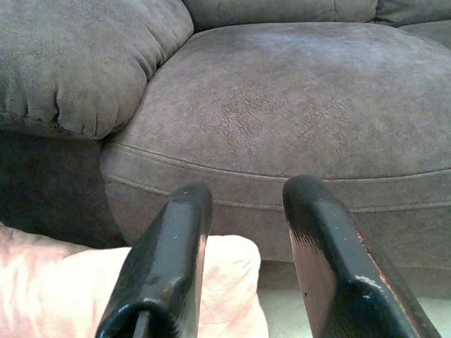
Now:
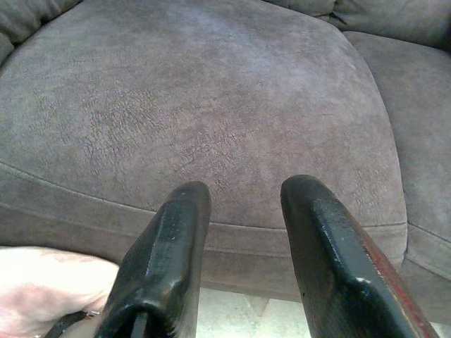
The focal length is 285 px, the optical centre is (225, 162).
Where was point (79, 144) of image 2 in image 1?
[216, 131]
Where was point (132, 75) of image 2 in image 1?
[241, 77]
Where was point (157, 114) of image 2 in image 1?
[271, 97]
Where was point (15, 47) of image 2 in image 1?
[147, 82]
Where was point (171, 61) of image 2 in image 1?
[266, 63]
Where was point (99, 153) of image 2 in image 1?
[233, 134]
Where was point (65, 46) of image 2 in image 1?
[183, 72]
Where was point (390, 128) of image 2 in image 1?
out of view
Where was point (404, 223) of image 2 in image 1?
out of view
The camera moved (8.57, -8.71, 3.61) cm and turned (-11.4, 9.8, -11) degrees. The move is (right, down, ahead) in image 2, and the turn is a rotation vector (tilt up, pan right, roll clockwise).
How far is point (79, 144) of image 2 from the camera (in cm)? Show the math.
In image 1: (216, 131)
Lens distortion: small
With the camera's turn undone = (216, 131) rotated by (11.4, -9.8, 11) degrees = (177, 64)
Disparity in x = 177 - 79 = 98 px
Pixels from centre = 177 - 225 = -48 px
Depth = (focal length * move right - pixels from centre * move ahead) / disparity = (285 * 8.57 - (-48) * 3.61) / 98 = (2442.45 - (-173.28)) / 98 = 2615.73 / 98 = 26.7 cm
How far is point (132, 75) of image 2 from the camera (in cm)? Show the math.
In image 1: (241, 77)
Lens distortion: small
With the camera's turn undone = (241, 77) rotated by (11.4, -9.8, 11) degrees = (215, 11)
Disparity in x = 215 - 132 = 83 px
Pixels from centre = 215 - 225 = -10 px
Depth = (focal length * move right - pixels from centre * move ahead) / disparity = (285 * 8.57 - (-10) * 3.61) / 83 = (2442.45 - (-36.1)) / 83 = 2478.55 / 83 = 29.9 cm
